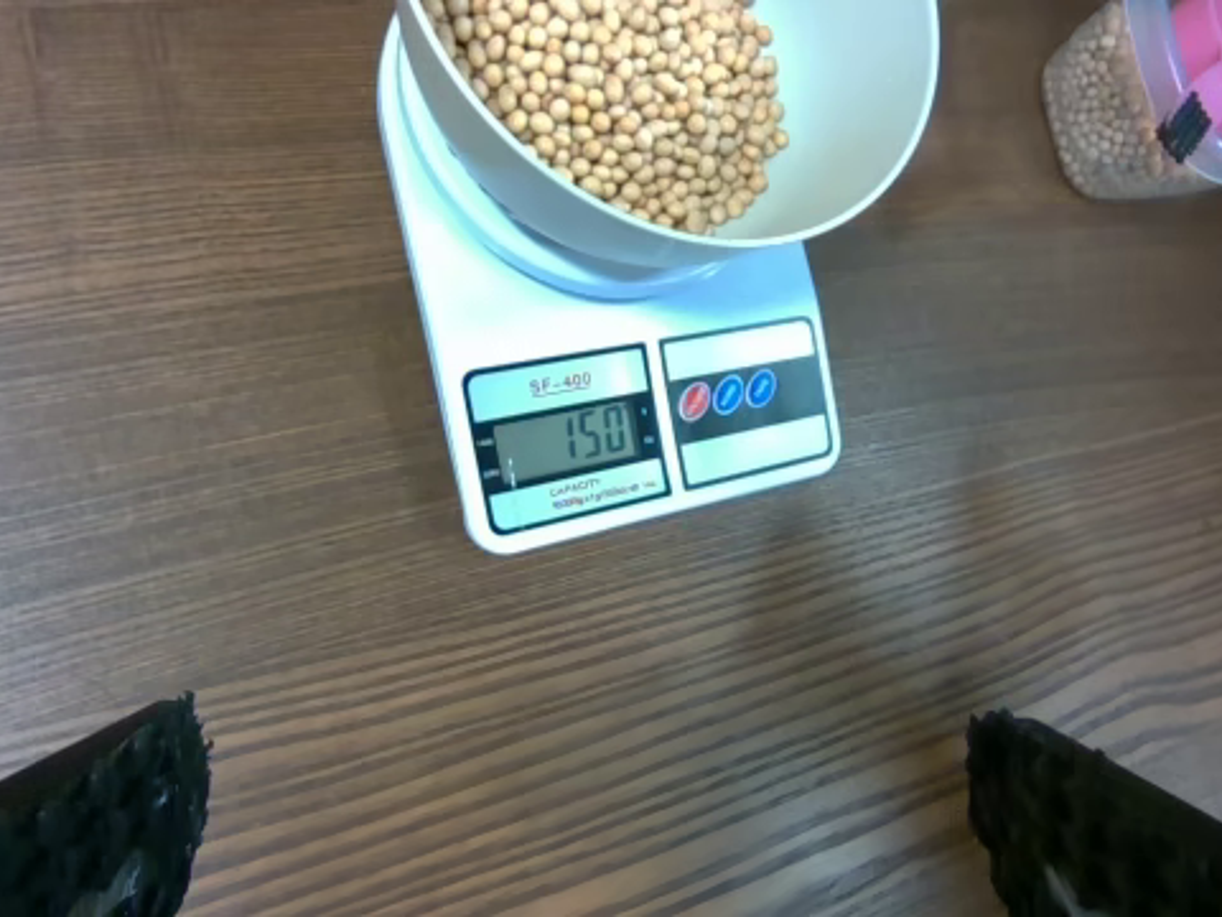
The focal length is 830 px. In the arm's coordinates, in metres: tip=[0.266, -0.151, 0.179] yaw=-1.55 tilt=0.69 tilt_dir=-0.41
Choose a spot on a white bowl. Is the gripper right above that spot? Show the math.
White bowl: pixel (856, 47)
Where the gripper would land: (412, 649)
Offset right in the picture: about 0.127 m
Offset up in the picture: about 0.200 m
Picture right, in the arm's axes = (cos(yaw), sin(yaw)) = (cos(-1.55), sin(-1.55)) = (0.021, -1.000)
Picture up, in the arm's axes = (-sin(yaw), cos(yaw)) = (1.000, 0.021)
Move = offset right * picture right + offset up * picture up = 0.127 * (0.021, -1.000) + 0.200 * (1.000, 0.021) = (0.203, -0.123) m
New position = tip + move = (0.266, -0.151) + (0.203, -0.123) = (0.469, -0.274) m
Distance to move = sqrt(0.203^2 + (-0.123)^2) = 0.237 m
Lined up (within 0.02 m)? 0.237 >= 0.02, so no
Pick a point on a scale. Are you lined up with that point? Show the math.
Scale: pixel (637, 380)
Where the gripper would land: (412, 649)
Offset right in the picture: about 0.071 m
Offset up in the picture: about 0.094 m
Picture right, in the arm's axes = (cos(yaw), sin(yaw)) = (cos(-1.55), sin(-1.55)) = (0.021, -1.000)
Picture up, in the arm's axes = (-sin(yaw), cos(yaw)) = (1.000, 0.021)
Move = offset right * picture right + offset up * picture up = 0.071 * (0.021, -1.000) + 0.094 * (1.000, 0.021) = (0.095, -0.069) m
New position = tip + move = (0.266, -0.151) + (0.095, -0.069) = (0.361, -0.220) m
Distance to move = sqrt(0.095^2 + (-0.069)^2) = 0.117 m
Lined up (within 0.02 m)? 0.117 >= 0.02, so no
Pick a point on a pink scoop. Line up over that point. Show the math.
Pink scoop: pixel (1207, 39)
Where the gripper would land: (412, 649)
Offset right in the picture: about 0.334 m
Offset up in the picture: about 0.270 m
Picture right, in the arm's axes = (cos(yaw), sin(yaw)) = (cos(-1.55), sin(-1.55)) = (0.021, -1.000)
Picture up, in the arm's axes = (-sin(yaw), cos(yaw)) = (1.000, 0.021)
Move = offset right * picture right + offset up * picture up = 0.334 * (0.021, -1.000) + 0.270 * (1.000, 0.021) = (0.277, -0.328) m
New position = tip + move = (0.266, -0.151) + (0.277, -0.328) = (0.543, -0.479) m
Distance to move = sqrt(0.277^2 + (-0.328)^2) = 0.429 m
Lined up to begin with (within 0.02 m)? 0.429 >= 0.02, so no
